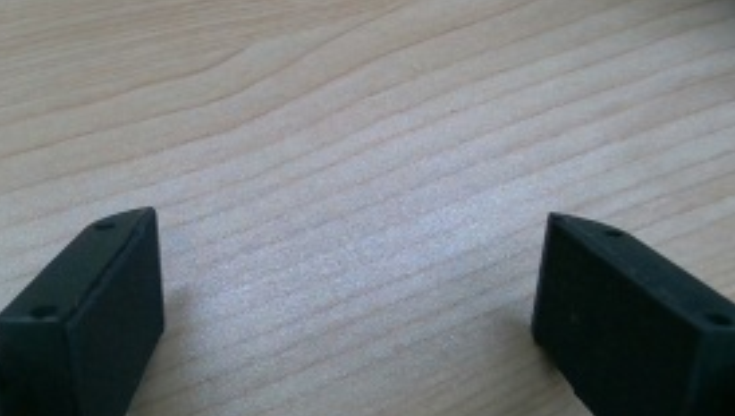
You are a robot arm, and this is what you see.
how far the spot at pixel (122, 175) from the spot at pixel (508, 122)
(A) 0.146 meters (B) 0.249 meters (C) 0.085 meters (D) 0.426 meters
-> (C)
Seen from the camera, which is farther off, the spot at pixel (473, 151) or the spot at pixel (559, 269)?
(A) the spot at pixel (559, 269) (B) the spot at pixel (473, 151)
-> (B)
Let me check the distance from the spot at pixel (559, 269) to the spot at pixel (720, 234).
(A) 0.133 meters (B) 0.086 meters (C) 0.055 meters
-> (C)
The spot at pixel (288, 151) is less than 0.3 meters from camera, true?
(A) Yes (B) No
-> (A)
Is the spot at pixel (146, 248) farther from the camera than the spot at pixel (122, 175), or is it the other way around?
(A) the spot at pixel (122, 175) (B) the spot at pixel (146, 248)
-> (A)
